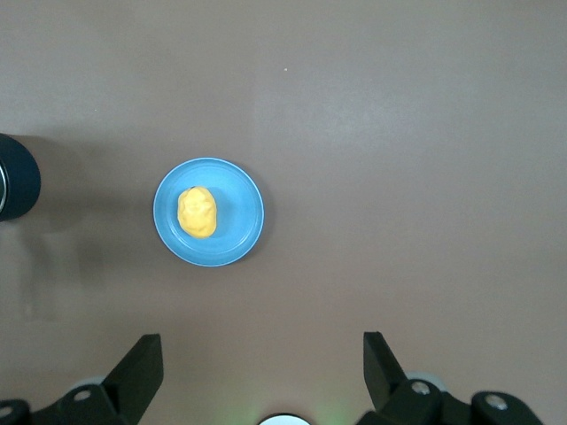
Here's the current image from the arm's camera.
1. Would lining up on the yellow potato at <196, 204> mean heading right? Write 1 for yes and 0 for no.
0
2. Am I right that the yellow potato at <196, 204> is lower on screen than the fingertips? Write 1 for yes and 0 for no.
0
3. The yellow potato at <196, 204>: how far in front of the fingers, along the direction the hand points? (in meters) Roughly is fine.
0.42
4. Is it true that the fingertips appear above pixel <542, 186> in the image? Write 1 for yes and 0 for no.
0
